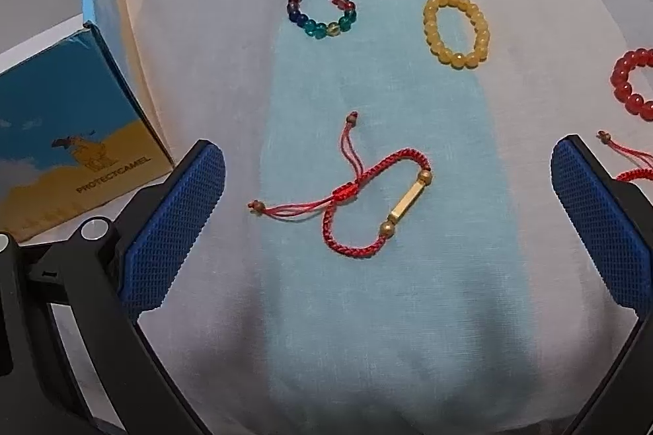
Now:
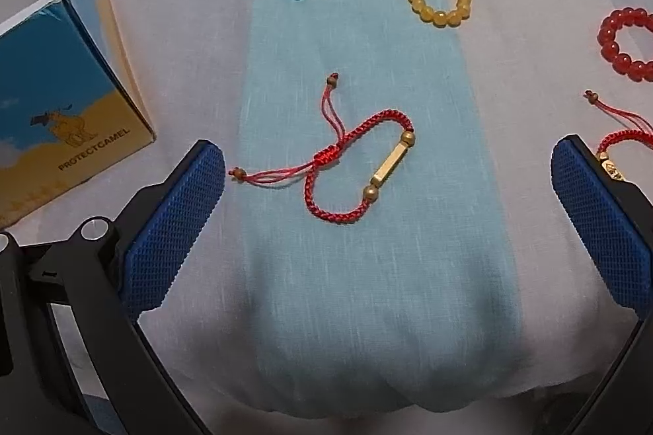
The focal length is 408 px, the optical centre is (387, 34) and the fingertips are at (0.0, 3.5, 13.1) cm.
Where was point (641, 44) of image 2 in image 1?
out of view
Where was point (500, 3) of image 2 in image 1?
[522, 44]
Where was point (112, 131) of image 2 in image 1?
[132, 158]
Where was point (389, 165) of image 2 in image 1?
[407, 202]
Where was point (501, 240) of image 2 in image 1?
[519, 276]
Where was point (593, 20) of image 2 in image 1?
[610, 61]
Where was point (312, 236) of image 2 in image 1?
[332, 271]
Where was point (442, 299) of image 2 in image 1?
[459, 334]
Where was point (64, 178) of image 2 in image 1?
[81, 201]
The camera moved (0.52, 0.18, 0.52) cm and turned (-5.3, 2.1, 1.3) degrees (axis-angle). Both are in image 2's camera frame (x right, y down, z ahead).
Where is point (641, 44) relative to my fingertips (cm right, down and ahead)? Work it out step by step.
Same point in image 1: out of view, so can't triangulate
Depth ≈ 27.9 cm
Right of the camera ≈ 20.2 cm
Down from the camera ≈ 0.8 cm
From the fingertips = (right, down, depth) − fingertips = (20.2, 0.8, 27.9) − (0.0, 3.5, 13.1) = (20.2, -2.7, 14.8) cm
If I closed now, would that point be between the fingertips? no
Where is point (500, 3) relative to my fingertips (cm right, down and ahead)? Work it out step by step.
Same point in image 1: (522, 44)
Lens distortion: small
Corrected for the turn = (522, 44) rotated by (5.3, -2.1, -1.3) degrees = (506, 3)
Shift in x = 506 − 500 = 6 px, too small to triangulate
Depth ≈ 30.2 cm
Right of the camera ≈ 8.7 cm
Down from the camera ≈ -2.3 cm
From the fingertips = (right, down, depth) − fingertips = (8.7, -2.3, 30.2) − (0.0, 3.5, 13.1) = (8.7, -5.8, 17.1) cm
If I closed now, would that point be between the fingertips? no
